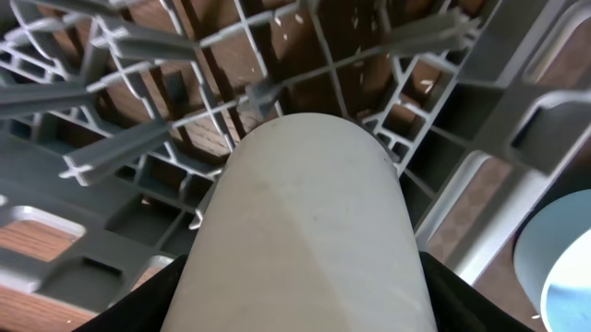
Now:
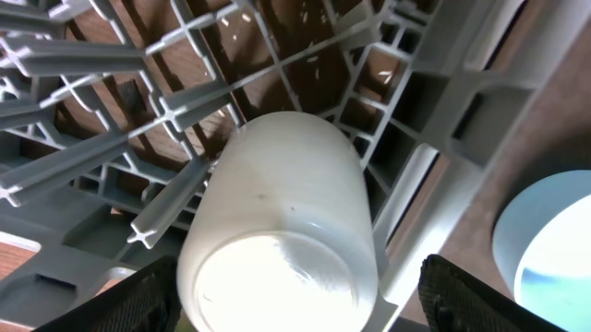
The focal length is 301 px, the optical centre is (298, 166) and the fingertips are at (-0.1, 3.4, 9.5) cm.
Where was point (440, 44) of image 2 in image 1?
[489, 58]
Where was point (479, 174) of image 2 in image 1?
[544, 181]
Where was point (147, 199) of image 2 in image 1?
[184, 190]
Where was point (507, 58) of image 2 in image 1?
[573, 74]
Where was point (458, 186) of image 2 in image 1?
[520, 192]
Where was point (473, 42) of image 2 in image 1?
[533, 57]
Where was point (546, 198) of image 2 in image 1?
[575, 212]
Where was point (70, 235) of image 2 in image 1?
[111, 221]
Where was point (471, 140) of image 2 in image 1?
[529, 150]
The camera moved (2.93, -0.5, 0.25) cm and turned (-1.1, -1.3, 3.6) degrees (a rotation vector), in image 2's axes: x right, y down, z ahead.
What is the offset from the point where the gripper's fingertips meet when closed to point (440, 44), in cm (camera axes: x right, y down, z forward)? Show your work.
In image 1: (489, 58)
Lens distortion: small
Without the rotation = (489, 58) rotated by (1.1, 1.3, -3.6) degrees = (493, 37)
Disparity in x = 493 − 440 = 53 px
Pixels from centre = 493 − 298 = 195 px
Depth = (focal length × move right − pixels from centre × move ahead) / disparity = (301 × 2.93 − 195 × 0.25) / 53 = (881.93 − 48.75) / 53 = 833.18 / 53 = 15.7 cm
Right of the camera = (x − centre x) × depth / focal length = (440 − 298) × 15.7 / 301 = 7.4 cm
Down from the camera = (y − centre y) × depth / focal length = (44 − 166) × 15.7 / 301 = -6.4 cm
From the fingertips = (right, down, depth) − fingertips = (7.4, -6.4, 15.7) − (-0.1, 3.4, 9.5) = (7.5, -9.8, 6.2) cm
Between the fingers? no
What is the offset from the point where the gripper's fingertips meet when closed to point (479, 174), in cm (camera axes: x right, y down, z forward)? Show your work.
In image 1: (544, 181)
Lens distortion: small
Without the rotation = (544, 181) rotated by (1.1, 1.3, -3.6) degrees = (556, 159)
Disparity in x = 556 − 479 = 77 px
Pixels from centre = 556 − 298 = 258 px
Depth = (focal length × move right − pixels from centre × move ahead) / disparity = (301 × 2.93 − 258 × 0.25) / 77 = (881.93 − 64.5) / 77 = 817.43 / 77 = 10.6 cm
Right of the camera = (x − centre x) × depth / focal length = (479 − 298) × 10.6 / 301 = 6.4 cm
Down from the camera = (y − centre y) × depth / focal length = (174 − 166) × 10.6 / 301 = 0.3 cm
From the fingertips = (right, down, depth) − fingertips = (6.4, 0.3, 10.6) − (-0.1, 3.4, 9.5) = (6.5, -3.1, 1.1) cm
Between the fingers? no
